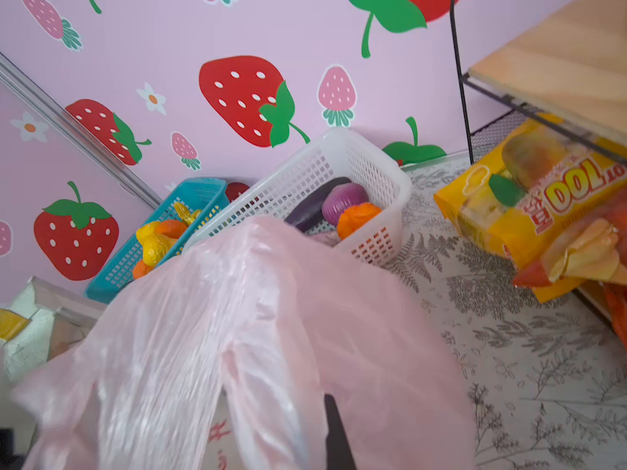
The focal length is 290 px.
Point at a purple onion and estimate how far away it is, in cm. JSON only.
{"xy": [348, 194], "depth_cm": 42.2}
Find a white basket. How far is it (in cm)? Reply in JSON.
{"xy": [339, 153], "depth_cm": 49.6}
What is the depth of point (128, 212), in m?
0.81
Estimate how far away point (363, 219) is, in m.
0.38
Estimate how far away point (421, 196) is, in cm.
44.2
